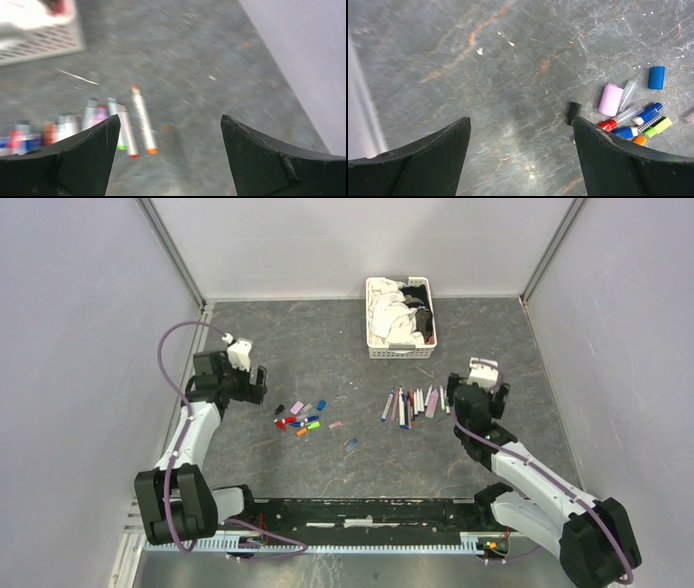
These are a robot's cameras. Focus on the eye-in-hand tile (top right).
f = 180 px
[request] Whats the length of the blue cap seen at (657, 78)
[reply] 0.031 metres
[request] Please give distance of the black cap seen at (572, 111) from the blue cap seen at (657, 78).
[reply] 0.121 metres
